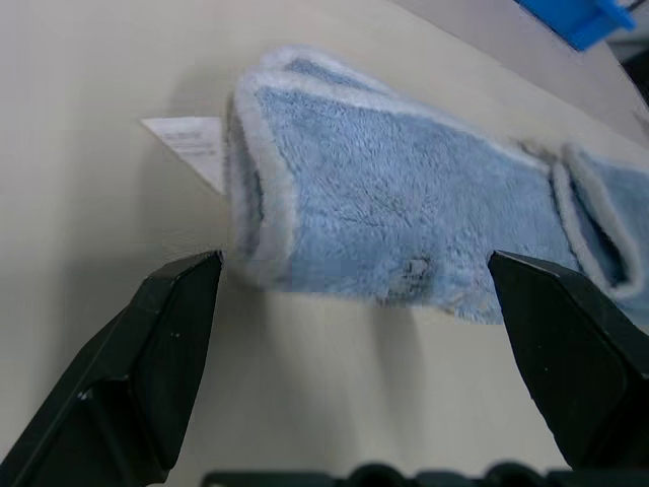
lens-to-point at x=297, y=260 distance:
10.9 cm
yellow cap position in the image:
not in view
camera-to-point at x=140, y=168 distance:
11.4 cm
white label in view:
yep
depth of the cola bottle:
can't see any cola bottle
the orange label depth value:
orange label not found
